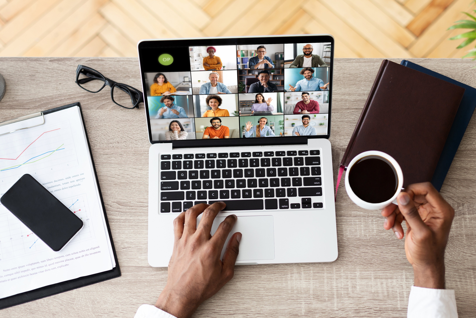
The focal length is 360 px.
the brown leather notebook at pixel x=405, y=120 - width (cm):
14.4
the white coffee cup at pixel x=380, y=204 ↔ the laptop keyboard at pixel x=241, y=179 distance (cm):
22.3
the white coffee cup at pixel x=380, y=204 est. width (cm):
8.2
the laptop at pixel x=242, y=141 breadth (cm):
31.5
